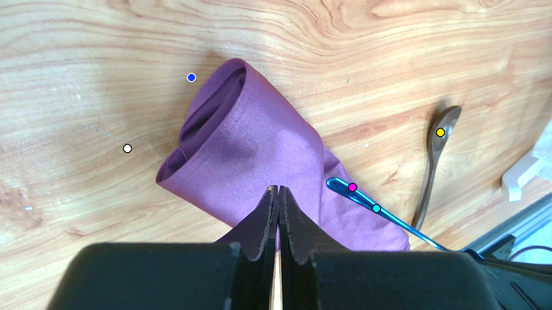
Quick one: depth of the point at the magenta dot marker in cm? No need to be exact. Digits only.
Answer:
24
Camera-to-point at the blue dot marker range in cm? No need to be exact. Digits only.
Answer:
16
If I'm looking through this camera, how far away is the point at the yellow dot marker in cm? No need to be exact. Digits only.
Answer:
28
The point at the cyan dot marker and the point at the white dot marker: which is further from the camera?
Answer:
point at the cyan dot marker
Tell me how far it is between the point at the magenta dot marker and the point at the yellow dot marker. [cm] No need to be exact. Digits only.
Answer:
11
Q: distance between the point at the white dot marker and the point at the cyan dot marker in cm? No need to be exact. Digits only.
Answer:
21
